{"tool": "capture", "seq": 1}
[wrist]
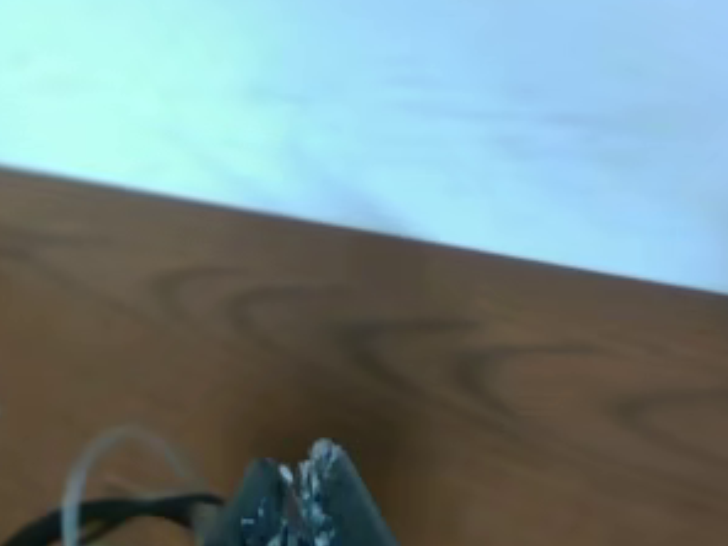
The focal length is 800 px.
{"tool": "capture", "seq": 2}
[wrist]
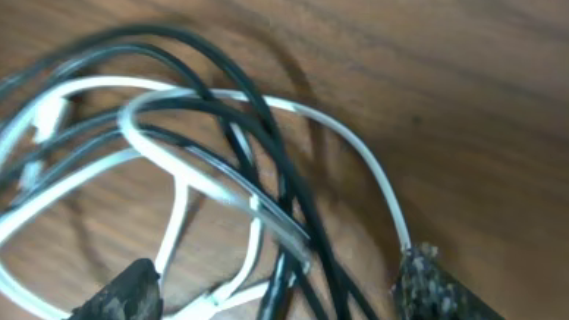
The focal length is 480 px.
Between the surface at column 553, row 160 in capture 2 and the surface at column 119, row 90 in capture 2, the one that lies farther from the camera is the surface at column 119, row 90 in capture 2.
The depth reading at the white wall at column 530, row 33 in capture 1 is 46.9cm.
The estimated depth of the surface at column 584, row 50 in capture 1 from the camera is 46.4cm.
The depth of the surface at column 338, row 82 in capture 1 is 56.9cm.
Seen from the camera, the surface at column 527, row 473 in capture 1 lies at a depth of 52.0cm.
